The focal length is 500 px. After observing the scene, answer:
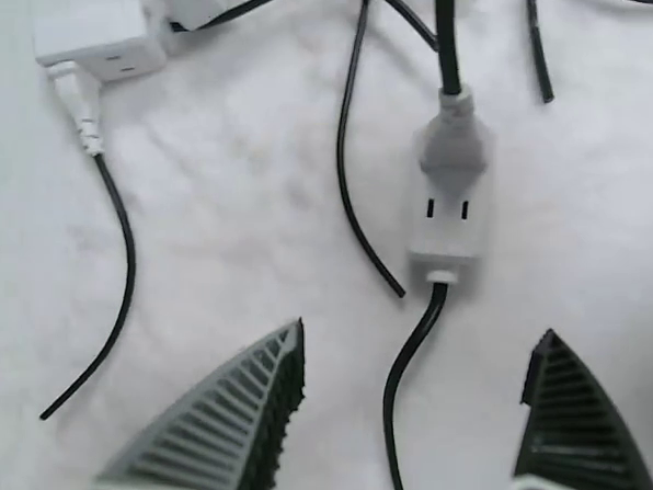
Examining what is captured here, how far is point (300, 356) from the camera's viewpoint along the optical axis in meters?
0.12

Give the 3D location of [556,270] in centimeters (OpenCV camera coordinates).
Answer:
(8.0, 0.9, 17.5)

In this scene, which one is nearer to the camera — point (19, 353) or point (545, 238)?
point (545, 238)

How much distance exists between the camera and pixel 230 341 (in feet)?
0.64

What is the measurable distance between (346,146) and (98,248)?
0.11m

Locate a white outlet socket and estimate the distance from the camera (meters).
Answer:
(446, 226), 0.174 meters

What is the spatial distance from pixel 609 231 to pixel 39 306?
22.6 cm

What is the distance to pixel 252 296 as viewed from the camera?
0.636 ft

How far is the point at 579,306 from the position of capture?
174mm

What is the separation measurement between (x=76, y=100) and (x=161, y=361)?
110 millimetres

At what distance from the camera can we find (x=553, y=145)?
0.17 m

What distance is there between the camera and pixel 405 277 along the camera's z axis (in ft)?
0.60

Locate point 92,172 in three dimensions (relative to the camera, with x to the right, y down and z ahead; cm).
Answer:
(-9.8, -3.0, 20.8)

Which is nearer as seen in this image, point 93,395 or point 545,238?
point 545,238

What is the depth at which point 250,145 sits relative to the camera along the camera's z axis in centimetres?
19.5

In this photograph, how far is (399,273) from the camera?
0.18m

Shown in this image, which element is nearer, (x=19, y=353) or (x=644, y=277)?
(x=644, y=277)

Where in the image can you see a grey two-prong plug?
(453, 148)

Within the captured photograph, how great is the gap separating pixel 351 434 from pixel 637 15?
178mm
